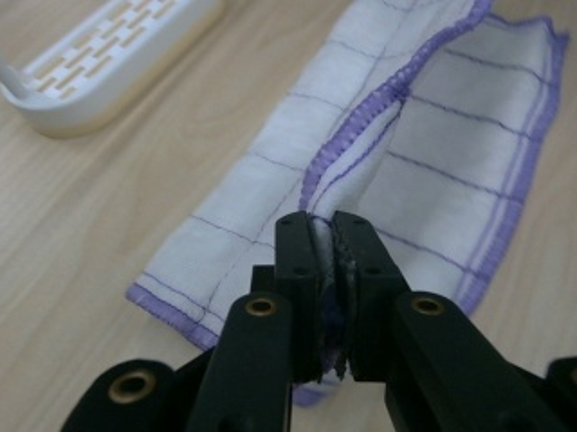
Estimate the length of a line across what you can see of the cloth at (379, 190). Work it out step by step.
Physical size: about 14.3 cm
Edges: (275, 110), (490, 277)
Size in the image = sqrt((490 - 275)^2 + (277 - 110)^2) = 272 px
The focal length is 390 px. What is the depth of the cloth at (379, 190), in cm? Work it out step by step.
Distance = focal length * physical size / size in the image = 390 * 14.3 / 272 = 20.5 cm
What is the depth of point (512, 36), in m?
0.24
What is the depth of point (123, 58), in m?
0.22
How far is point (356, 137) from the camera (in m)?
0.15
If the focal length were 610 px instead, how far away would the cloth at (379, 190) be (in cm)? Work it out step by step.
Distance = focal length * physical size / size in the image = 610 * 14.3 / 272 = 32.1 cm
